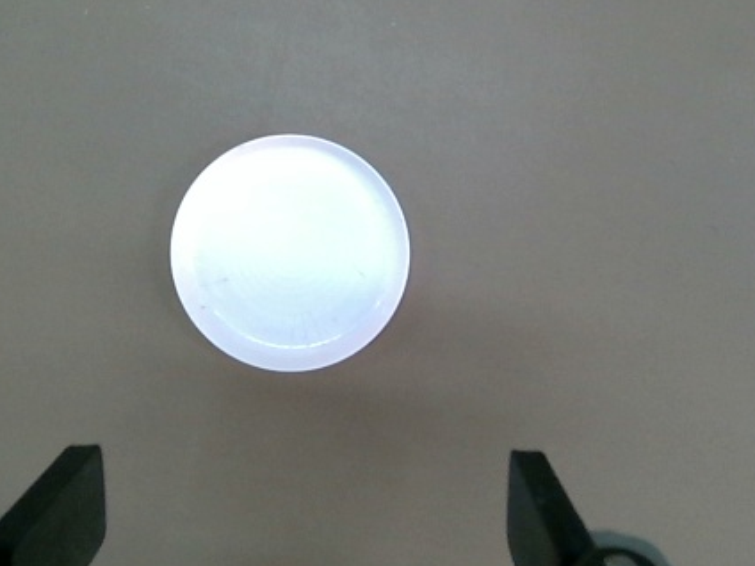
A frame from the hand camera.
width across the white plate: 7.3 inches
